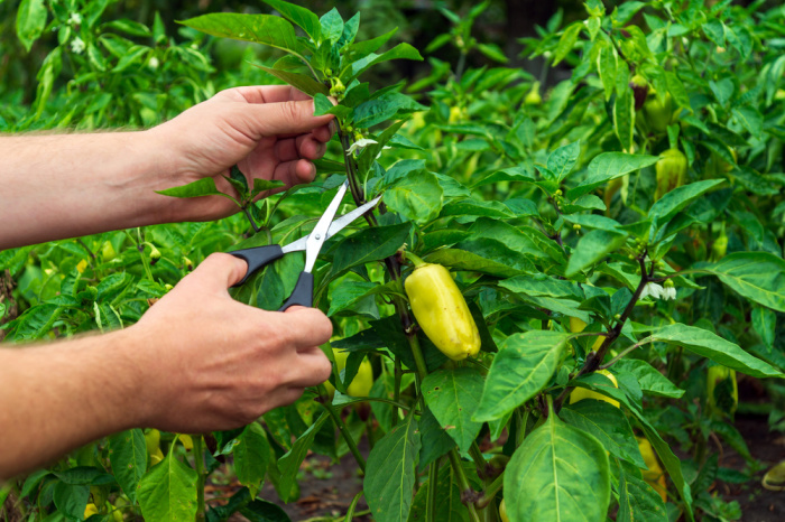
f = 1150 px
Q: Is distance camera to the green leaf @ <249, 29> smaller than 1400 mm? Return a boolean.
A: True
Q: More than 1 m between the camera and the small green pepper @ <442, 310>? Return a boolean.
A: False
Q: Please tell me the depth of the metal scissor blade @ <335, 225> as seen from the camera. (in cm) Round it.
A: 82 cm.
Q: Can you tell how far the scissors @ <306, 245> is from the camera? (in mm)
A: I'd say 820 mm.
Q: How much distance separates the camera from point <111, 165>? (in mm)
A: I'd say 950 mm.
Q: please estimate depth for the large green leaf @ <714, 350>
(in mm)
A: 745 mm or so.
